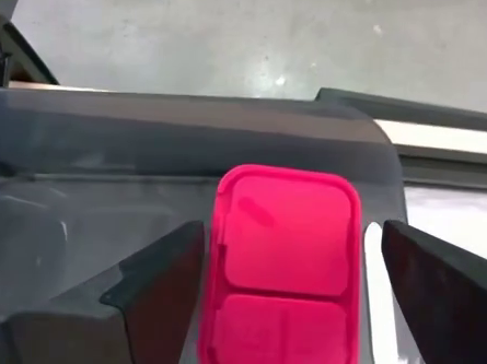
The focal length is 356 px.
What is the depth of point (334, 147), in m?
0.192
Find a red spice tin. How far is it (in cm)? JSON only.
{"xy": [283, 262], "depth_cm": 10.1}
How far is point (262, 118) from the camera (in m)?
0.188
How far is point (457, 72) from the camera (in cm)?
119.6
